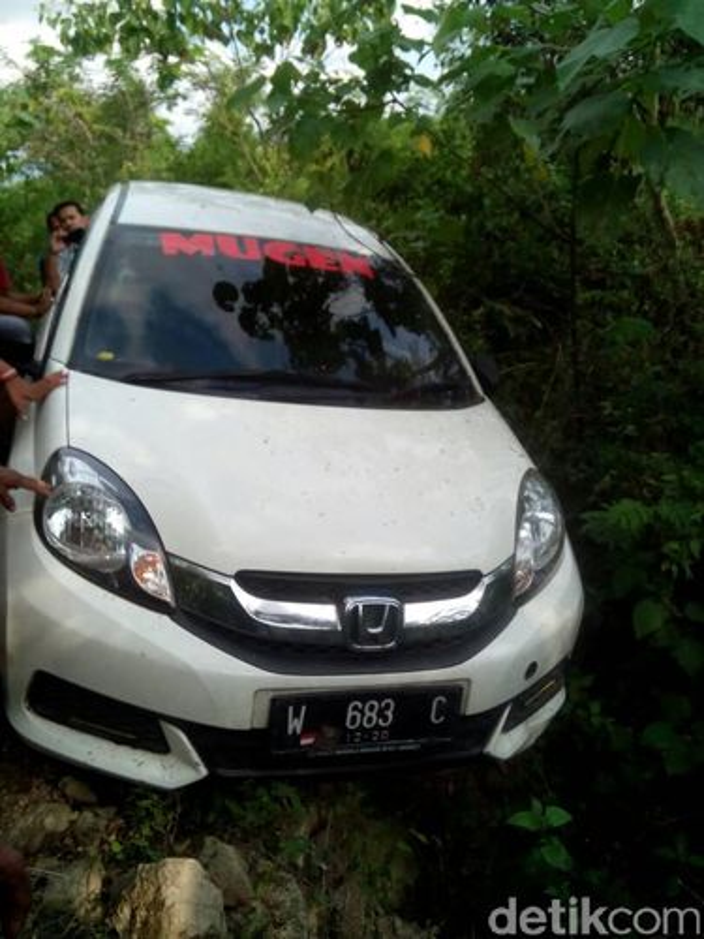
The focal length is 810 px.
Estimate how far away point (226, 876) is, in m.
2.053
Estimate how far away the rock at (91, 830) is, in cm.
207.4
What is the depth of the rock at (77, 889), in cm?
193.0
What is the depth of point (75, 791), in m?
2.139
